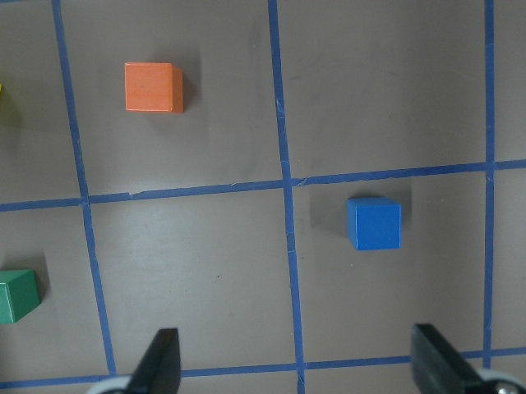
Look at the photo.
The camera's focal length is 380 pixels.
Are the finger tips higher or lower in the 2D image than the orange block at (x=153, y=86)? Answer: Lower
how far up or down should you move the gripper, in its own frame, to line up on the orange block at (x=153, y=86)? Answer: Up by 145 mm
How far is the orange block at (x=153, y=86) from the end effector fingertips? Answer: 316 mm
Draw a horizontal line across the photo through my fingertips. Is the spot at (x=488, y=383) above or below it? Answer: Below
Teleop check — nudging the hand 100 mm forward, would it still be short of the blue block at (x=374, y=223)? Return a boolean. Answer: True
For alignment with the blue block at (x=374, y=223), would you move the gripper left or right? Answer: Right
